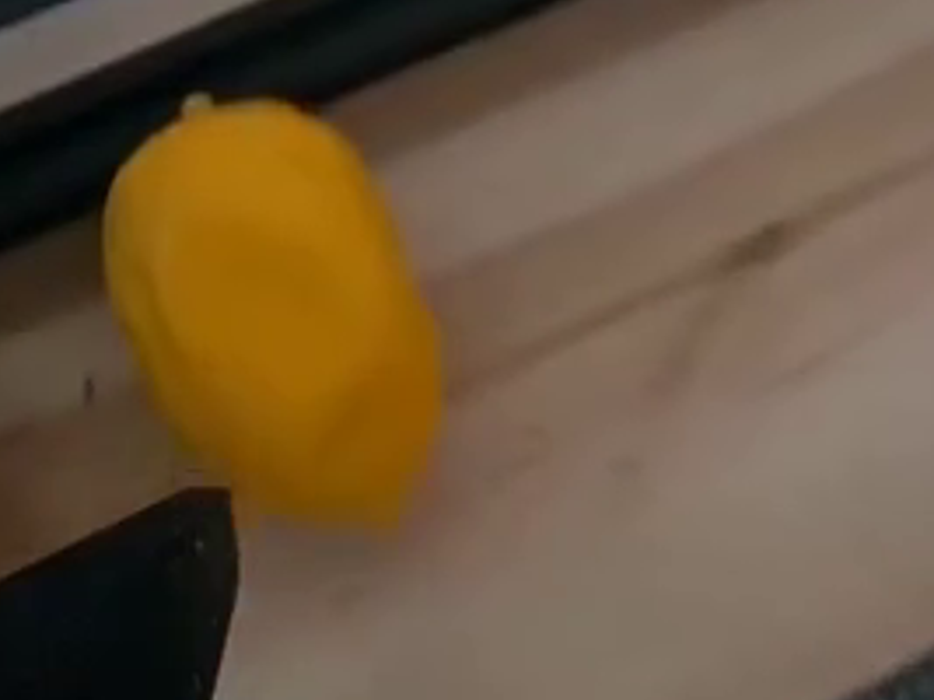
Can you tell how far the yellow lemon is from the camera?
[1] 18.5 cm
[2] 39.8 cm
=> 1
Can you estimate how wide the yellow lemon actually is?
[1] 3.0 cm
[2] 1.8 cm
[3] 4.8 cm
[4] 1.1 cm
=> 3
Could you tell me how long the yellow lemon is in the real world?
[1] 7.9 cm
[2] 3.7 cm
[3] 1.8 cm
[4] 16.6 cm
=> 1
